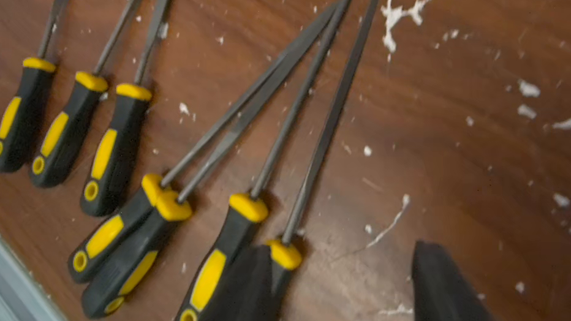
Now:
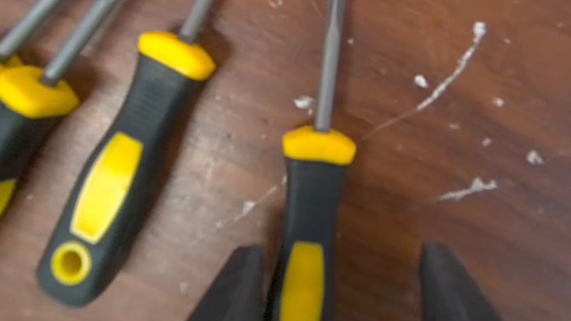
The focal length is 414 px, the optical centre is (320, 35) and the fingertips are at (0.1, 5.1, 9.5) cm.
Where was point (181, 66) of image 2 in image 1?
[248, 214]
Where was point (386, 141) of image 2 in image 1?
[347, 267]
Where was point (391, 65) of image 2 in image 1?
[353, 217]
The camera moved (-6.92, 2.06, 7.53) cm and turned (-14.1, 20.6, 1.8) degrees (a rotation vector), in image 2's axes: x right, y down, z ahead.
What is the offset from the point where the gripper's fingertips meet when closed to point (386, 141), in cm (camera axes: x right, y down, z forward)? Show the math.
Same point in image 1: (347, 267)
Lens distortion: small
Without the rotation = (347, 267) rotated by (14.1, -20.6, -1.8) degrees = (204, 154)
Parallax in x = 204 - 386 = -182 px
Pixels from centre = 204 - 320 = -116 px
Depth = (focal length · move right - pixels from centre · move ahead) / parallax = (414 · (-6.92) - (-116) · 7.53) / (-182) = (-2864.88 - (-873.48)) / (-182) = -1991.4 / (-182) = 10.9 cm
Right of the camera ≈ 1.7 cm
Down from the camera ≈ 2.6 cm
Offset = (right, down, depth) - fingertips = (1.7, 2.6, 10.9) - (0.1, 5.1, 9.5) = (1.6, -2.5, 1.4) cm
Would closing now pinch that exact spot? no
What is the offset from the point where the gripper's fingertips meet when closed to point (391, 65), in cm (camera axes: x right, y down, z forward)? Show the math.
Same point in image 1: (353, 217)
Lens distortion: small
Without the rotation = (353, 217) rotated by (14.1, -20.6, -1.8) degrees = (207, 110)
Parallax in x = 207 - 391 = -184 px
Pixels from centre = 207 - 320 = -113 px
Depth = (focal length · move right - pixels from centre · move ahead) / parallax = (414 · (-6.92) - (-113) · 7.53) / (-184) = (-2864.88 - (-850.89)) / (-184) = -2013.99 / (-184) = 10.9 cm
Right of the camera = (x - centre x) · depth / focal length = (391 - 320) · 10.9 / 414 = 1.9 cm
Down from the camera = (y - centre y) · depth / focal length = (65 - 35) · 10.9 / 414 = 0.8 cm
Offset = (right, down, depth) - fingertips = (1.9, 0.8, 10.9) - (0.1, 5.1, 9.5) = (1.8, -4.3, 1.4) cm
Would closing now pinch that exact spot? no
